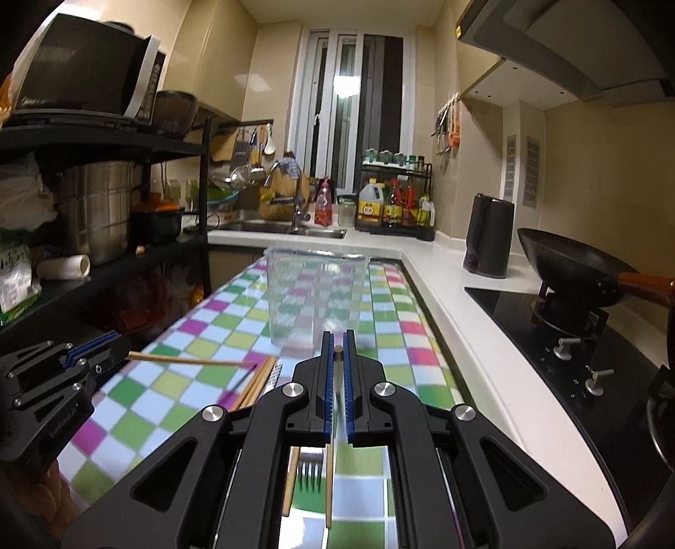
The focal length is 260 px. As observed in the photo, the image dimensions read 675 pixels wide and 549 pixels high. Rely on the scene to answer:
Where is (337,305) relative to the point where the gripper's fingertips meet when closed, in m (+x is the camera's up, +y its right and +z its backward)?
(-0.007, -0.001, -0.265)

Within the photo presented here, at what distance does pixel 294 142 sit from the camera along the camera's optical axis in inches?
58.97

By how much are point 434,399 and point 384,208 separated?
1.15 meters

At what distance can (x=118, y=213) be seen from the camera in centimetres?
55.5

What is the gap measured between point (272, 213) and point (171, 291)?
740 millimetres

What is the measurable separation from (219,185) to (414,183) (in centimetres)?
108.5

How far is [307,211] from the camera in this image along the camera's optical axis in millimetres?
1442

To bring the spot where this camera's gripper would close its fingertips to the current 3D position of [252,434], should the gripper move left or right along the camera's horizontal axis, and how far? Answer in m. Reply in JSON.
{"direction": "left", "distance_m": 0.024}

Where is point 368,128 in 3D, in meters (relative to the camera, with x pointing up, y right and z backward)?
(0.931, 0.192, -1.429)

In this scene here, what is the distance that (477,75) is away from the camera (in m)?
0.62

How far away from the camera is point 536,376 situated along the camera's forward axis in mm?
260

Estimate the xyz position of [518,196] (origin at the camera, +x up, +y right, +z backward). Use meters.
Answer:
(0.321, 0.726, -0.817)

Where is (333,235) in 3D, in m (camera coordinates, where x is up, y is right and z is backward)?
(0.217, -0.021, -1.363)

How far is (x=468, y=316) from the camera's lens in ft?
1.44

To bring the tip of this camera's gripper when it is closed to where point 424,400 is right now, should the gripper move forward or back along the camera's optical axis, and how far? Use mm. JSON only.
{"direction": "forward", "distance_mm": 172}

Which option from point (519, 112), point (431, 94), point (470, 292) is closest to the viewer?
point (470, 292)

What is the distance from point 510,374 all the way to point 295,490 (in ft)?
0.95

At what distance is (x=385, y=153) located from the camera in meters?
1.27

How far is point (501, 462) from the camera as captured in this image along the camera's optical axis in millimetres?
46

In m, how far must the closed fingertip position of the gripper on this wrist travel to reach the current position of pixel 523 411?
0.24

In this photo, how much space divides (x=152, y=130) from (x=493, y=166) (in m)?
1.34

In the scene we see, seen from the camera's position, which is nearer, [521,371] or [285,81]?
[521,371]

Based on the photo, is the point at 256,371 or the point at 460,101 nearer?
the point at 256,371

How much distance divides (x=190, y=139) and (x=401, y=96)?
1.32 meters

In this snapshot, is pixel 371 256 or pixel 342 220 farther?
pixel 342 220

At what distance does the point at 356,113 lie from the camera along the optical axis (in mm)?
1410

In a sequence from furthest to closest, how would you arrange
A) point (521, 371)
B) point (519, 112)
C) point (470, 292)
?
1. point (519, 112)
2. point (470, 292)
3. point (521, 371)
